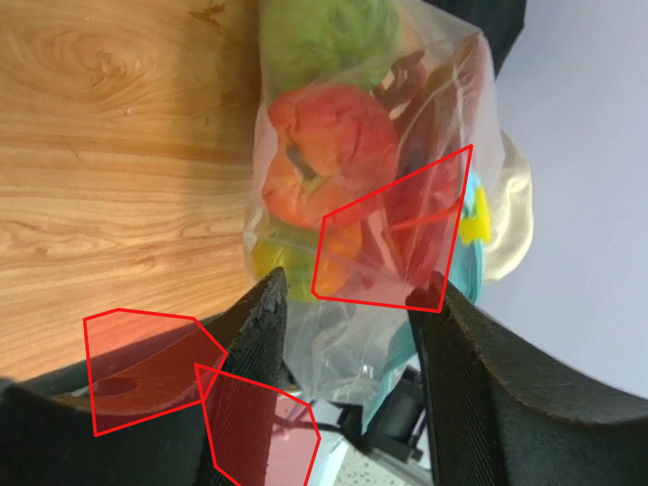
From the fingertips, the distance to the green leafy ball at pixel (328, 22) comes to 127 millimetres.
